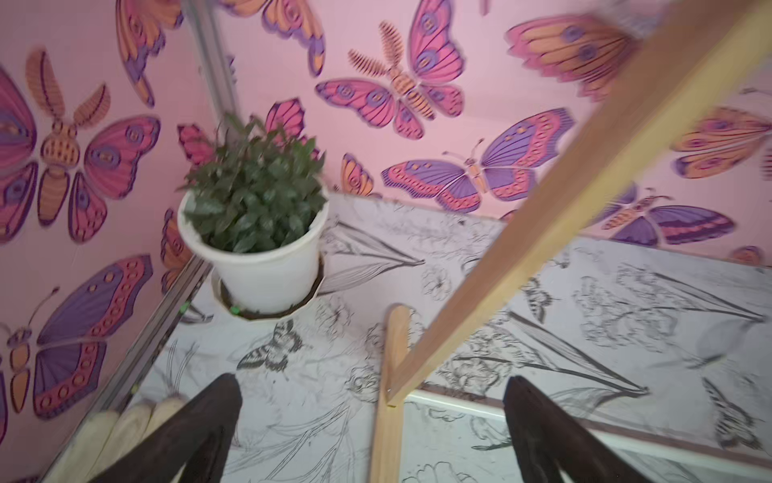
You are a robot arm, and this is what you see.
[request] What's the horizontal offset of the thin white dowel from the tool tip in this view?
[reply] 0.294 m to the right.
[request] How far must I push the gripper forward so the fingertips line up with the thin white dowel?
[reply] Roughly 0.124 m.
